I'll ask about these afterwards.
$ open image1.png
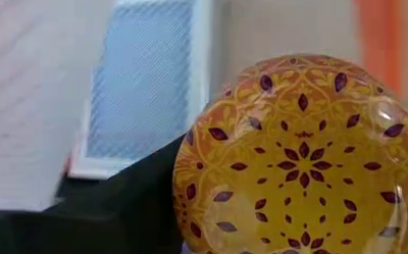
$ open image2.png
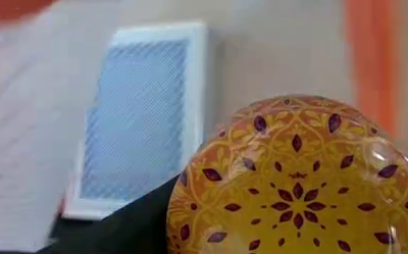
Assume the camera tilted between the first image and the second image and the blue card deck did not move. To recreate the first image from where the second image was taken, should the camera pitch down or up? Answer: down
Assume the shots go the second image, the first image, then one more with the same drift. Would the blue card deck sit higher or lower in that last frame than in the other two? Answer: higher
